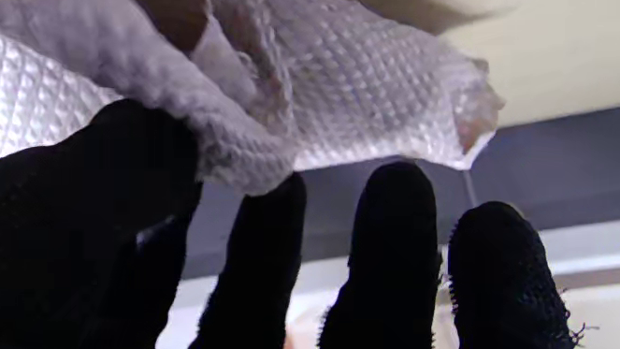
Depth reading at the surface at [335, 287] (cm)? Number only.
=> 46
Distance of the surface at [284, 37] from the lens (cm)? Number only.
=> 13
Range to the surface at [531, 106] (cm)? Number only.
=> 39
